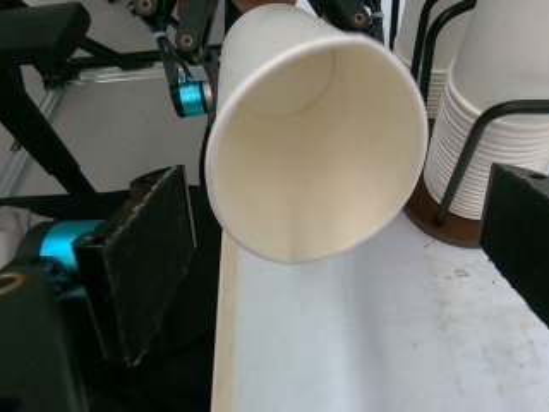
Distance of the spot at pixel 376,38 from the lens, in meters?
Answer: 0.180 meters
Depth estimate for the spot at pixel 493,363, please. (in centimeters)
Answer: 21.7 centimeters
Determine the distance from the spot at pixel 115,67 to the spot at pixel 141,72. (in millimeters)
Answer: 137 millimeters
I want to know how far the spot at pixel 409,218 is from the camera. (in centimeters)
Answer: 28.0 centimeters
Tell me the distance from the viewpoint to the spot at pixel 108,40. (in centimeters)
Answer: 180.6 centimeters
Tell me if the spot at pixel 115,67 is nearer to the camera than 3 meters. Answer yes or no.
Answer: yes
